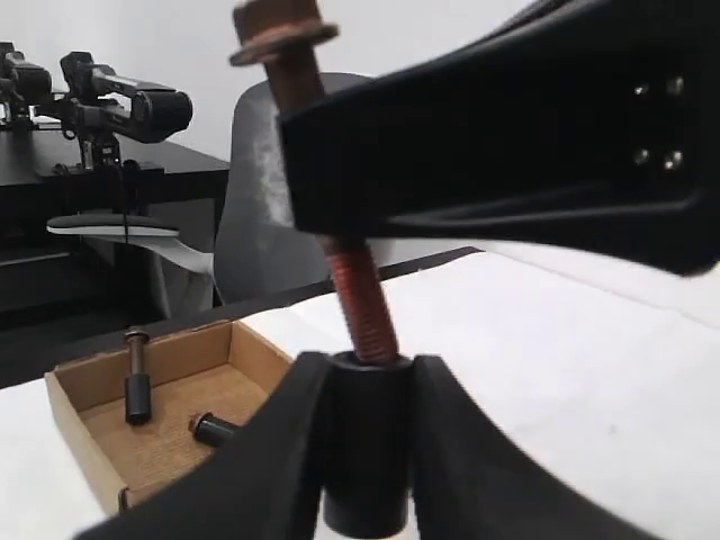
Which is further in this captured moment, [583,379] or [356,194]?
[583,379]

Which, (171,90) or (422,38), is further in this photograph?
(171,90)

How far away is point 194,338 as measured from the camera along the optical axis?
48.1cm

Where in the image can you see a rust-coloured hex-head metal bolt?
(358, 298)

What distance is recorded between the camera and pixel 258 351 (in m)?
0.471

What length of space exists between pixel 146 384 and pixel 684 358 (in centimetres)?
51.9

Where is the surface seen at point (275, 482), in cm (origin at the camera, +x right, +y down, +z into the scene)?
(-1.1, 3.0, 7.0)

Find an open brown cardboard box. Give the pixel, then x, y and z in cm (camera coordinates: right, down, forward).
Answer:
(170, 354), at (-16.0, 9.2, 46.9)

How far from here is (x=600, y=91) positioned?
9.3cm

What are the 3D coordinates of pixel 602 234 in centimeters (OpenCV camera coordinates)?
(3.8, -0.2, 8.8)

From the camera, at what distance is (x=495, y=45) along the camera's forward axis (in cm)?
9.4

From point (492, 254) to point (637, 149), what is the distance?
80.0cm

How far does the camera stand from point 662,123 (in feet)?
0.297

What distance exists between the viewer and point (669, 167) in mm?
89

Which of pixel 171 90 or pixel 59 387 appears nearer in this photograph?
pixel 59 387

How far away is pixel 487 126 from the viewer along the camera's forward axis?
0.094m

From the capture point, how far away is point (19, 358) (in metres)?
0.501

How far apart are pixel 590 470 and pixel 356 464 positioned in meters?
0.360

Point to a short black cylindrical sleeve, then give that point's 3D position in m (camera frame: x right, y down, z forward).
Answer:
[366,468], at (0.001, 0.041, 0.103)

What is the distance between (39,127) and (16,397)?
1649 mm
